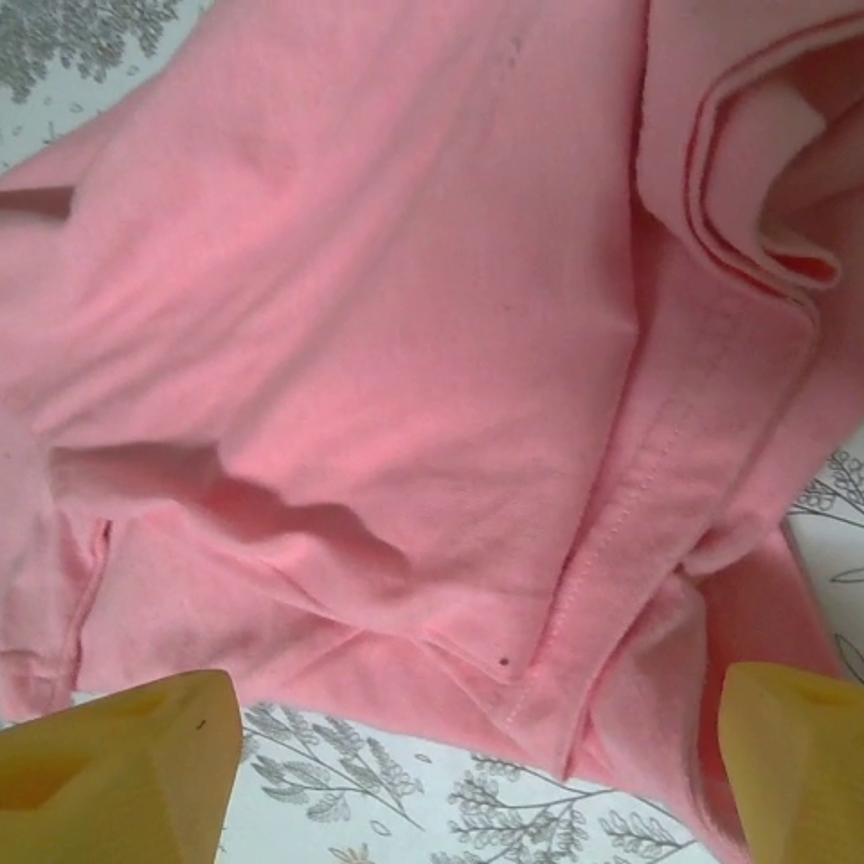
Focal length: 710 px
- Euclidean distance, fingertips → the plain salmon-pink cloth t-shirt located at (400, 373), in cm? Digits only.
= 9.9
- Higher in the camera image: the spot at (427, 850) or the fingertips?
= the fingertips
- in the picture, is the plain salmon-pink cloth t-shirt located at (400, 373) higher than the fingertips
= yes
